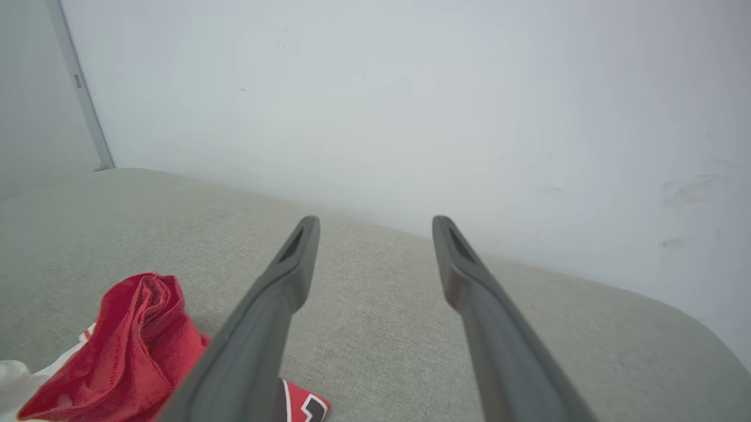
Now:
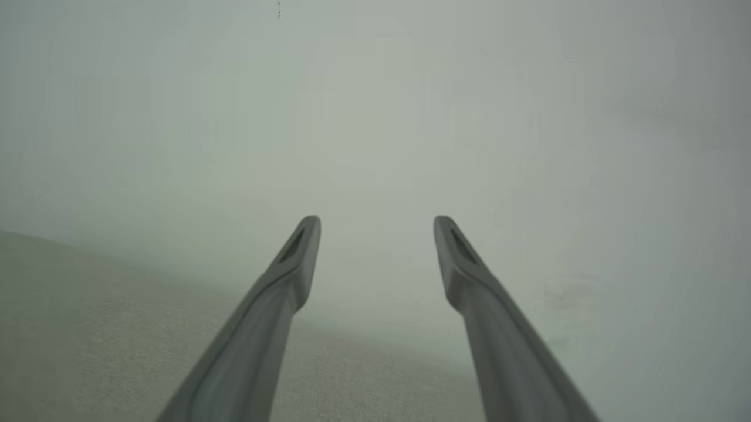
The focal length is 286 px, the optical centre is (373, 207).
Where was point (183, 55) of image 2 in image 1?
out of view
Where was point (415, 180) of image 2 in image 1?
[501, 63]
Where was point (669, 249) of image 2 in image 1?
out of view
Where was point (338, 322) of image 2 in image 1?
[419, 228]
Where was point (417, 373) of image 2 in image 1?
[508, 267]
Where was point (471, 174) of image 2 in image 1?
[574, 44]
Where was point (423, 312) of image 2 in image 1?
[510, 215]
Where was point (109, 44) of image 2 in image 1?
out of view
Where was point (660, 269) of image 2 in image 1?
out of view
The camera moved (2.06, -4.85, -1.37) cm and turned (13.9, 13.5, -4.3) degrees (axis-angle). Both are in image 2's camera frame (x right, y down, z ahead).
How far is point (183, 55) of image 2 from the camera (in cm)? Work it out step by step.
Same point in image 1: out of view, so can't triangulate
Estimated depth ≈ 57.6 cm
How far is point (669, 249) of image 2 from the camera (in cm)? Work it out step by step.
Same point in image 1: out of view, so can't triangulate
Estimated depth ≈ 49.1 cm
